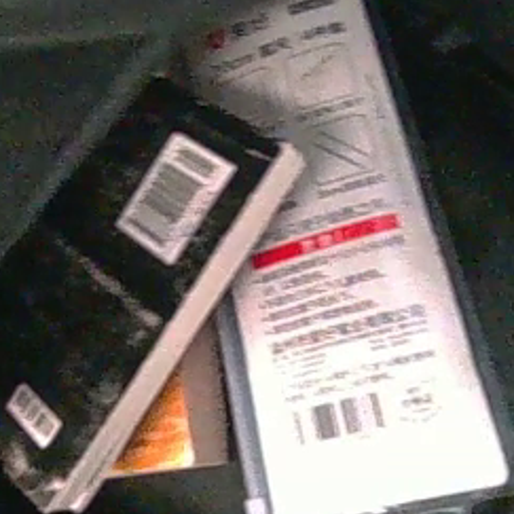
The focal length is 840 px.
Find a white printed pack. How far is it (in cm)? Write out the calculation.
Pixel: (352, 303)
Opposite edges: (219, 319), (440, 246)
Size in the image = √((440 − 219)² + (319 − 246)²) = 233 px
Real size ≈ 8.2 cm
Distance = focal length × real size ÷ size in the image = 840 × 8.2 ÷ 233 = 29.6 cm
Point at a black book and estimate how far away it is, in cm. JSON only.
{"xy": [108, 295], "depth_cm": 29.1}
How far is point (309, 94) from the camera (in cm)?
31.8
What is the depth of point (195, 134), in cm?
29.1
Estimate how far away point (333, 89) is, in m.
0.315
